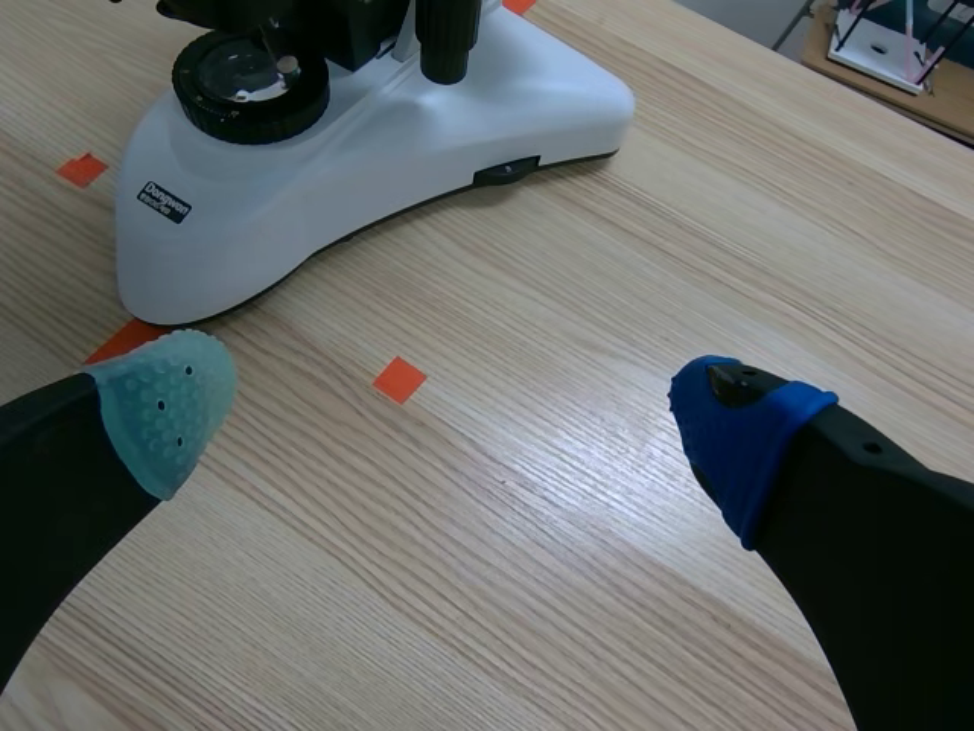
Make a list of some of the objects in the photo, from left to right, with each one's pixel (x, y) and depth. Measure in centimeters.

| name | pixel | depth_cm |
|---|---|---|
| orange tape square | [82, 171] | 32.2 |
| orange tape square | [134, 334] | 28.5 |
| white microscope | [285, 131] | 25.0 |
| orange tape square | [399, 379] | 29.4 |

